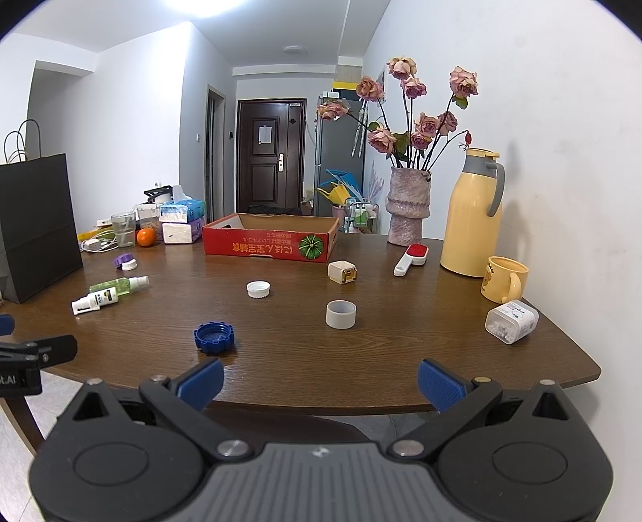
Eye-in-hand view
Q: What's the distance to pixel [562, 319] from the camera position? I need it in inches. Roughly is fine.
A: Depth: 20 inches.
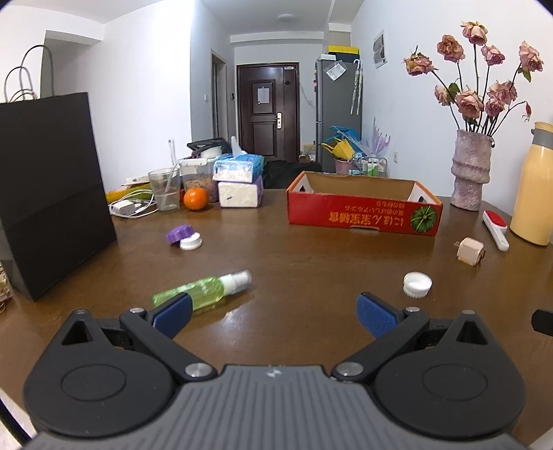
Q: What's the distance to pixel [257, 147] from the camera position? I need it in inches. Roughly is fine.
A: Depth: 195 inches.
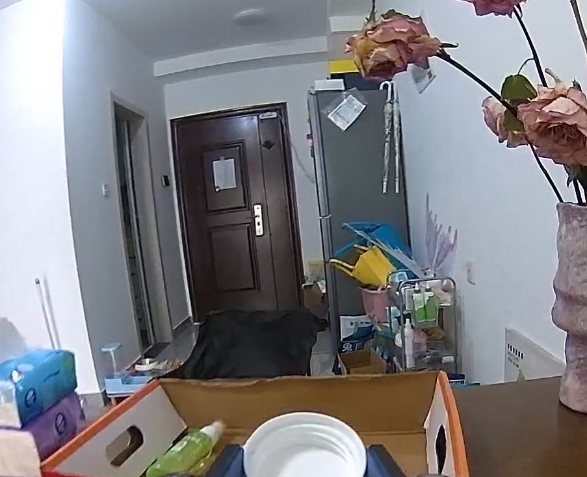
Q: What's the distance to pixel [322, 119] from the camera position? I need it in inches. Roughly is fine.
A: Depth: 123 inches.
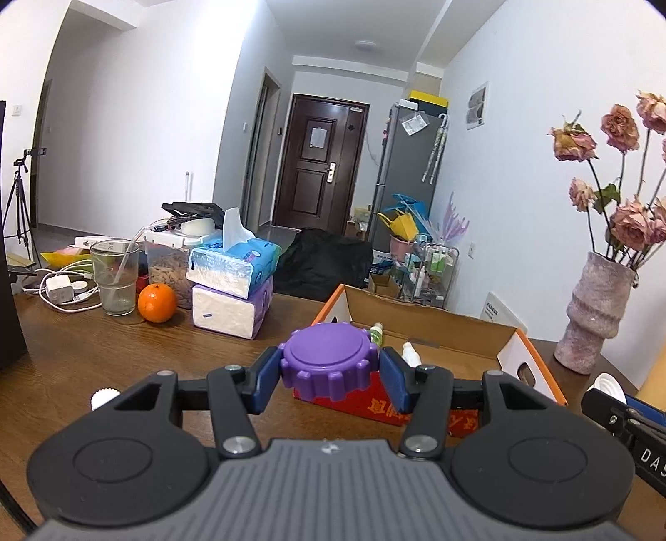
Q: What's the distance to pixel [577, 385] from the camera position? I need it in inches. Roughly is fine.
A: Depth: 17 inches.
